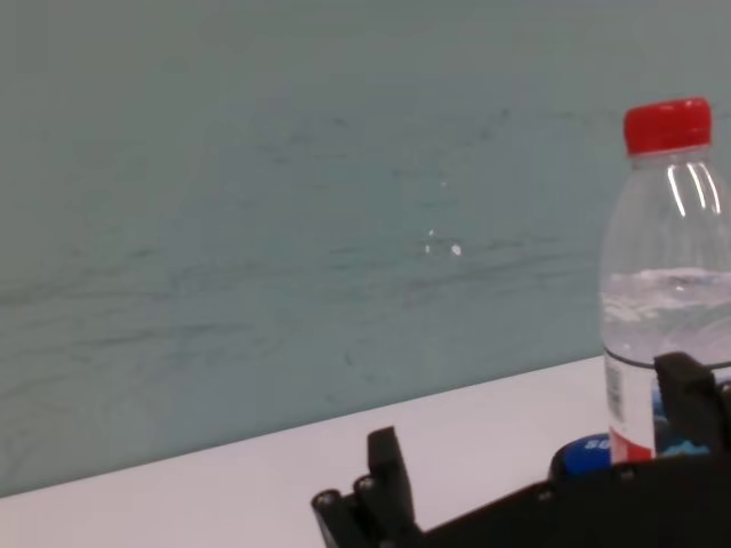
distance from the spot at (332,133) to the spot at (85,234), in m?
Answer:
0.198 m or so.
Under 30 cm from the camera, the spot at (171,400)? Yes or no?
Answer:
No.
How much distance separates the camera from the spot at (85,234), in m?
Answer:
Around 0.497 m.
